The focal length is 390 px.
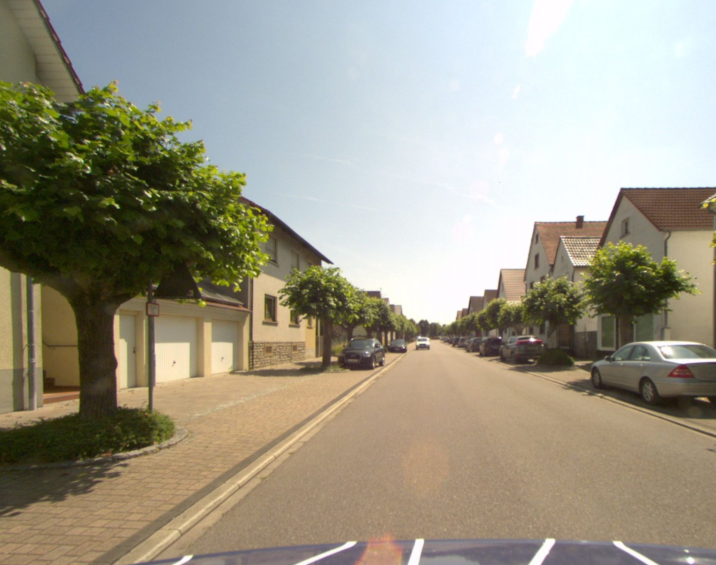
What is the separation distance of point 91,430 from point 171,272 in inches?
93.6

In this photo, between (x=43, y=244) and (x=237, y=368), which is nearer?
(x=43, y=244)

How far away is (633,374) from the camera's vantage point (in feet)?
25.9

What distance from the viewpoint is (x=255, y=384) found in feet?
44.1

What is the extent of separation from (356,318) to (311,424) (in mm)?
11689

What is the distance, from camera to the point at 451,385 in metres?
12.4

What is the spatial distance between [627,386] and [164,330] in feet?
43.8

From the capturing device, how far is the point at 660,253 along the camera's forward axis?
15376 mm

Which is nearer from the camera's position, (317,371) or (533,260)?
(317,371)

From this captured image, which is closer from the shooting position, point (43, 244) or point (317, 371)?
point (43, 244)

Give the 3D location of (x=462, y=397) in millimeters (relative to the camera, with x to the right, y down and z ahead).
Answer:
(2865, 3095, 9798)

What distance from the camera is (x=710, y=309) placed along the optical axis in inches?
563

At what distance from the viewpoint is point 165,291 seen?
20.8 feet

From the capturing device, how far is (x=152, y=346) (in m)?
12.2

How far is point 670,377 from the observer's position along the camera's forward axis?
674cm

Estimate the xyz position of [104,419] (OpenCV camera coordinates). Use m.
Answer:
(-3.44, 1.94, 5.73)

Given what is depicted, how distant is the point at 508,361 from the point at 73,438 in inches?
899

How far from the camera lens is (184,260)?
5410 mm

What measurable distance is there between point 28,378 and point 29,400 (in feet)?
1.40

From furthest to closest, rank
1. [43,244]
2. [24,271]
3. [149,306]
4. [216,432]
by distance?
1. [216,432]
2. [149,306]
3. [24,271]
4. [43,244]

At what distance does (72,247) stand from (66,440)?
8.05ft

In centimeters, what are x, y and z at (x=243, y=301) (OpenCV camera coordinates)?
(-483, 102, 1811)

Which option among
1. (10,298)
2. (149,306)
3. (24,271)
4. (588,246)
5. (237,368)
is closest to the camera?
(24,271)
